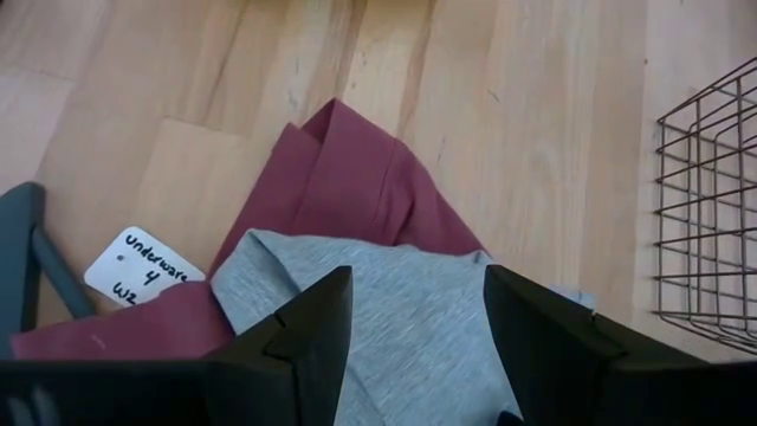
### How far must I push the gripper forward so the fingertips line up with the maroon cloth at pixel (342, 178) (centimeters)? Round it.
11 centimeters

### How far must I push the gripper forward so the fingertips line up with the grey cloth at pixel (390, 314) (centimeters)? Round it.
4 centimeters

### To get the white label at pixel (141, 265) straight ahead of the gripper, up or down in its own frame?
down

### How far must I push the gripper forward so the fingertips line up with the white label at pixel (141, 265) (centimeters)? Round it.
8 centimeters

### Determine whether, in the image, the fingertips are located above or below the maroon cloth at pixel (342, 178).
below

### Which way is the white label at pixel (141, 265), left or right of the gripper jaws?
left

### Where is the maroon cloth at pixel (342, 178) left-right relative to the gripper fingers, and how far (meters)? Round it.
left by 0.03 meters

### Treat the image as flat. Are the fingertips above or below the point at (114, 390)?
above

